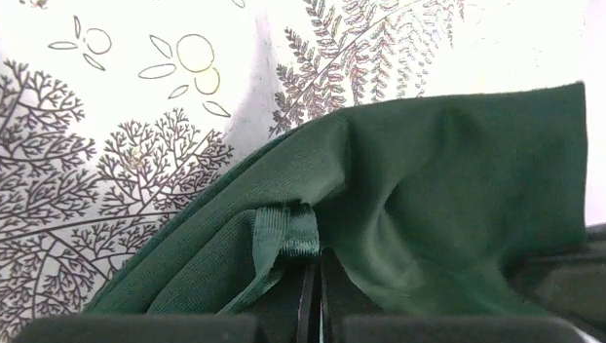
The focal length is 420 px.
Judging by eye, the surface at (328, 215) is 13.3 cm from the camera.
Between the surface at (28, 234) and the surface at (540, 215), the one more in the foreground is the surface at (28, 234).
Along the optical axis, the surface at (600, 310) is offset behind the surface at (1, 120) by 2.6 cm.
